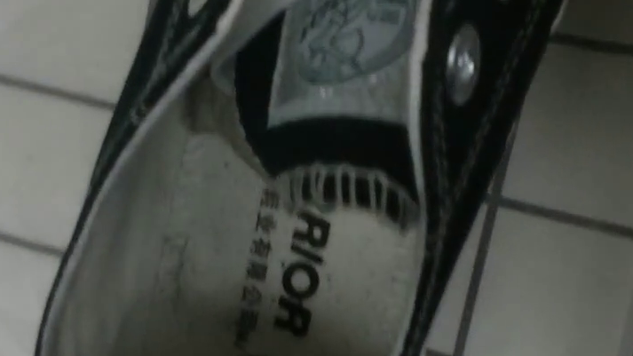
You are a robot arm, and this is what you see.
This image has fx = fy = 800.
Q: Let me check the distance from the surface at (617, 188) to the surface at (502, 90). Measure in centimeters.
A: 7.7 centimeters
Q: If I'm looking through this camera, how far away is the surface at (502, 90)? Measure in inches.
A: 4.9 inches
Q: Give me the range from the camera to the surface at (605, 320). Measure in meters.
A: 0.187 meters
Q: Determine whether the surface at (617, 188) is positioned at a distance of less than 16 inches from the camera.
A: yep
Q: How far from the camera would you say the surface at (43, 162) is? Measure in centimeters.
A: 22.2 centimeters
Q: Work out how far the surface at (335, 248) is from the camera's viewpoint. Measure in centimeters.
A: 18.6 centimeters
